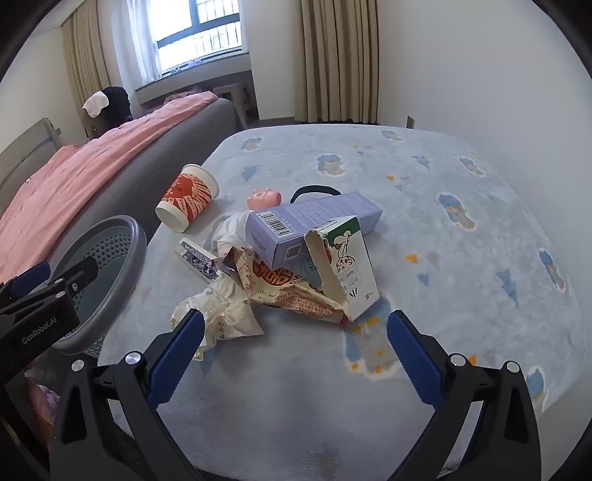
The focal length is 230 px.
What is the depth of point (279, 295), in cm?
17.3
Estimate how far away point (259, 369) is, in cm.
17.1
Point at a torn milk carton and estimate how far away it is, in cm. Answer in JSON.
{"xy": [336, 246], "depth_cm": 16.3}
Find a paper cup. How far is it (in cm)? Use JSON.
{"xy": [194, 189], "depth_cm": 28.0}
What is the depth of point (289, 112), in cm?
181.8
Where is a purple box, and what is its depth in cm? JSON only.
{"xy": [276, 231], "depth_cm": 17.5}
